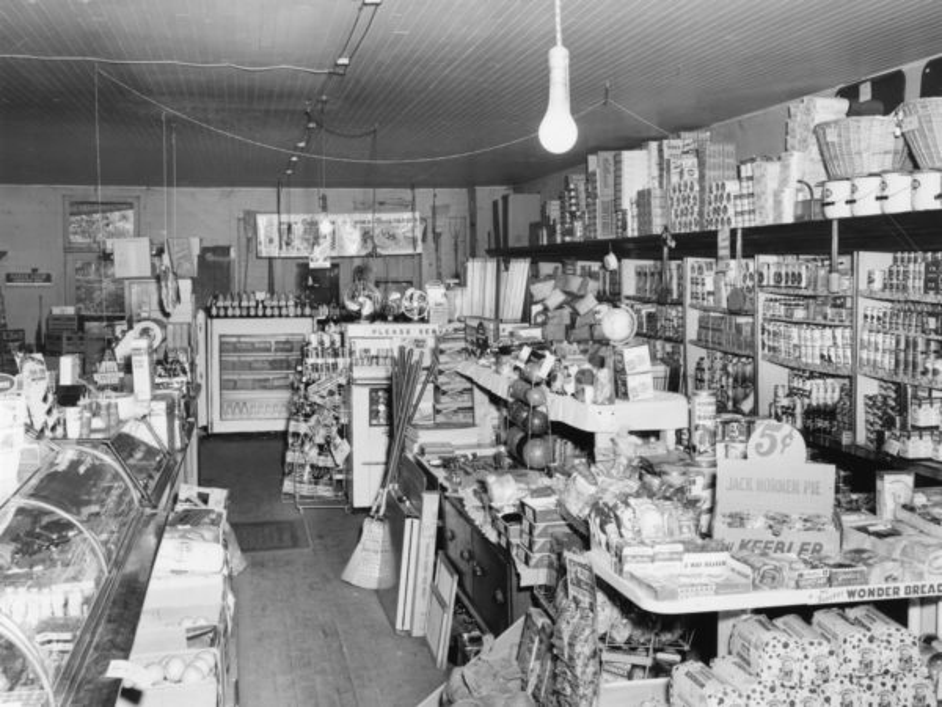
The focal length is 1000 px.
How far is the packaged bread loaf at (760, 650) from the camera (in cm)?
319.9
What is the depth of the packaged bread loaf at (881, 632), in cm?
327.1
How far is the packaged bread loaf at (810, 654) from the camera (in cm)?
320.1
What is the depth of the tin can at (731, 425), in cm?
496.1
